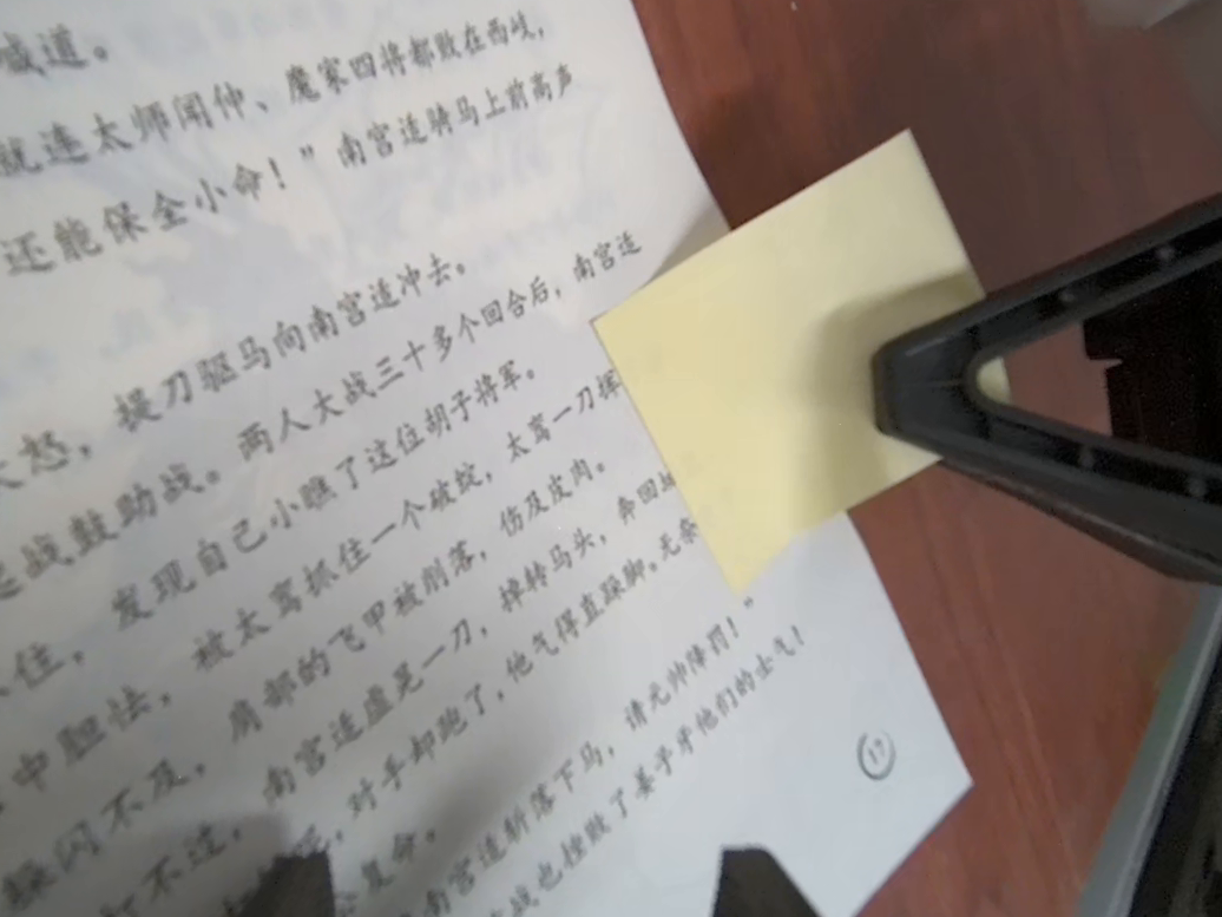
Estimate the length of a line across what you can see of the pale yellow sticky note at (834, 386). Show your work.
Physical size: about 5.8 cm
Edges: (742, 226), (892, 486)
Apparent size = sqrt((892 - 742)^2 + (486 - 226)^2) = 300 px
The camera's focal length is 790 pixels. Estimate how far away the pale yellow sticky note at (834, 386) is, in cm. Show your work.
Depth = focal length * physical size / apparent size = 790 * 5.8 / 300 = 15.3 cm
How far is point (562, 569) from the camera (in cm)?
12.5
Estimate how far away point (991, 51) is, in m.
0.229
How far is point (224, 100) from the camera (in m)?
0.098
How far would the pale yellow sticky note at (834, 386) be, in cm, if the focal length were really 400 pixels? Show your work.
Depth = focal length * physical size / apparent size = 400 * 5.8 / 300 = 7.7 cm
